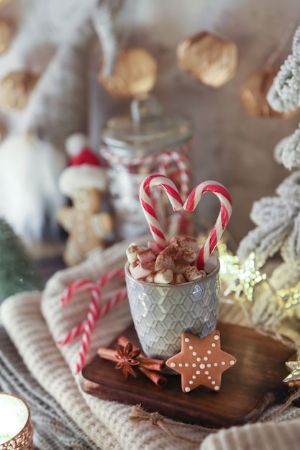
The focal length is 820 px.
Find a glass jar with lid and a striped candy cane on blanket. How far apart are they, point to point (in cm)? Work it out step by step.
Glass jar with lid: pixel (144, 159), depth ~ 96.3 cm
Striped candy cane on blanket: pixel (91, 310), depth ~ 84.5 cm
Gap in the image plane ~ 17.3 cm
Depth gap = 96.3 - 84.5 = 11.8 cm
Total distance = sqrt(gap in the image plane**2 + depth gap**2) = sqrt(17.3**2 + 11.8**2) = 20.9 cm
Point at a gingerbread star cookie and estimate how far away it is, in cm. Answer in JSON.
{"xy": [201, 361], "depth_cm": 71.6}
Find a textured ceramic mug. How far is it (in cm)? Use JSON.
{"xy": [172, 312], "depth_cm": 71.7}
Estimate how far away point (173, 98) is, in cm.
105.9
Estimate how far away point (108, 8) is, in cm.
98.1
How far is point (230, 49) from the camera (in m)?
0.928
